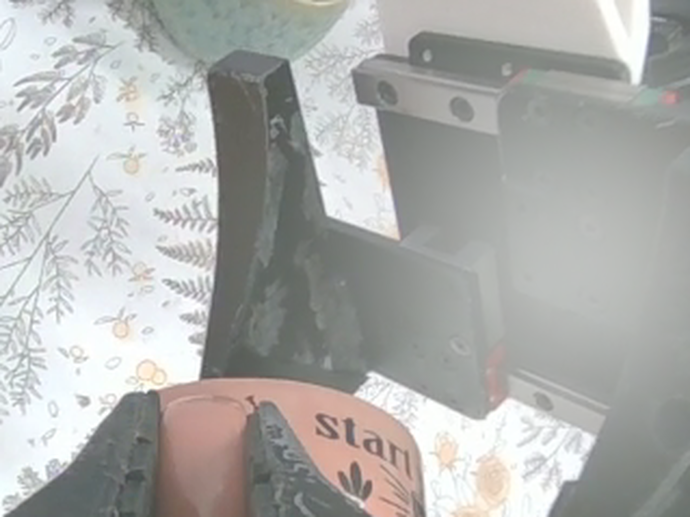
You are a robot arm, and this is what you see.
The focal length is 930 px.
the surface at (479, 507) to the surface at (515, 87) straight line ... 42.1 cm
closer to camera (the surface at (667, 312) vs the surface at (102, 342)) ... the surface at (667, 312)
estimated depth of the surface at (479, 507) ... 55.9 cm
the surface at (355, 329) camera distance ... 25.5 cm
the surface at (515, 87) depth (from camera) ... 18.0 cm
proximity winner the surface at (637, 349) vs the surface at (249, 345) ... the surface at (637, 349)
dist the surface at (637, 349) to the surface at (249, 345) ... 9.3 cm
